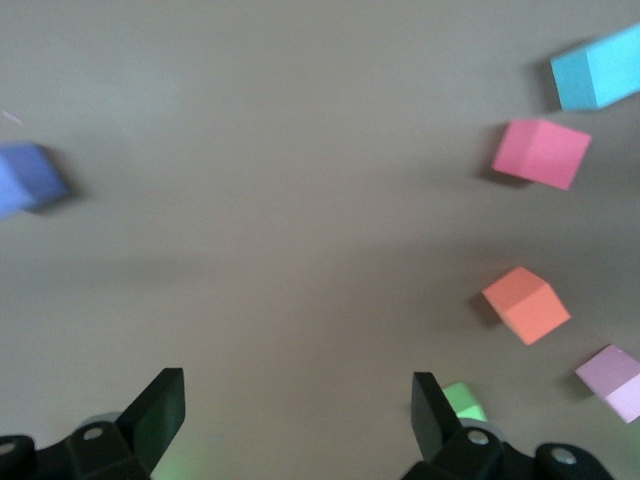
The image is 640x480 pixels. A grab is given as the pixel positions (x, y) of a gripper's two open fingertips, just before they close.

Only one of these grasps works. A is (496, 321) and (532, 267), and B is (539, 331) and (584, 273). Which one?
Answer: A

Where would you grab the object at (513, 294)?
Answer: [[495, 323], [551, 284]]

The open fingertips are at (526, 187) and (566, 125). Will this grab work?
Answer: Yes

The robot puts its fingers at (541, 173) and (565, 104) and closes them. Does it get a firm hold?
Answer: No

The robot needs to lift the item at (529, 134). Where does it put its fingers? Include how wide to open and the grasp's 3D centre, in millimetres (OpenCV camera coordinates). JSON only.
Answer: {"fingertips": [[524, 188], [547, 116]], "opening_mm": 80, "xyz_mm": [239, -102, 432]}

